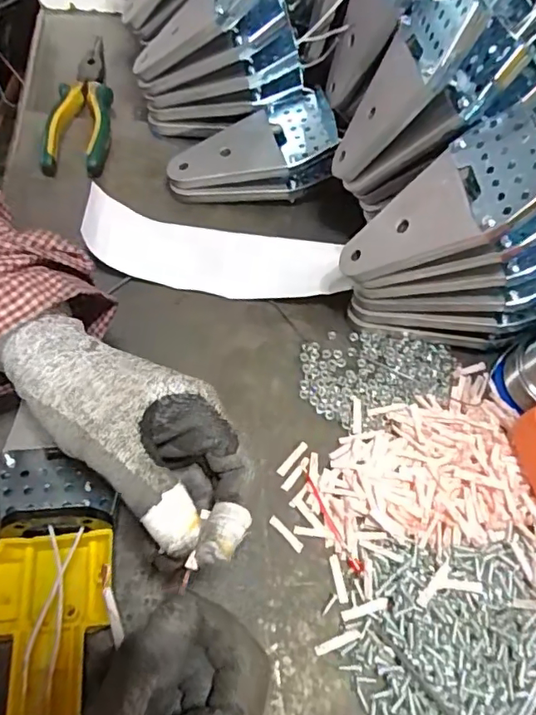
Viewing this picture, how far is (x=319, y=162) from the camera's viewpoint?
0.434 meters

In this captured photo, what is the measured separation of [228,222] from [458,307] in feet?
0.637

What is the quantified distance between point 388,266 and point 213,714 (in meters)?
0.255

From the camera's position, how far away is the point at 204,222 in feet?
1.459

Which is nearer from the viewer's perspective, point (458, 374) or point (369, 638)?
point (369, 638)

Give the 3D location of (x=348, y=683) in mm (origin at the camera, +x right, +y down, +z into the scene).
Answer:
(44, 180, 308)

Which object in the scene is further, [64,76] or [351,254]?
[64,76]

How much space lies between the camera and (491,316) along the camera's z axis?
37.9cm

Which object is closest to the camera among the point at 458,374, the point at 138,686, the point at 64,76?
the point at 138,686

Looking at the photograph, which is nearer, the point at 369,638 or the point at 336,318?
the point at 369,638

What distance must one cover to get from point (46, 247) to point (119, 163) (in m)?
0.215

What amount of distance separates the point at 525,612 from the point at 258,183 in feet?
1.149

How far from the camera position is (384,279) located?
36.3 cm

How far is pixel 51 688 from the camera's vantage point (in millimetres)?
268

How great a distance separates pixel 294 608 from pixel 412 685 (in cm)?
7.3

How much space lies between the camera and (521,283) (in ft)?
1.136

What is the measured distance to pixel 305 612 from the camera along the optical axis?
0.322 metres

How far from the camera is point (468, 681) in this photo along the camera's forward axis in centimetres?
29.9

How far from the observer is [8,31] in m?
0.973

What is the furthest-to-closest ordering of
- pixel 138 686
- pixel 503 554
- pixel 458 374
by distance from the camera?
pixel 458 374, pixel 503 554, pixel 138 686

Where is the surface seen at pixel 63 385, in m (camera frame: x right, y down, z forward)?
(-0.091, 0.012, 0.238)

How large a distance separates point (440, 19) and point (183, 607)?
33.4 centimetres

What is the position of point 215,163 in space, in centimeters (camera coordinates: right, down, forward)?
(-4.4, -16.2, 44.5)
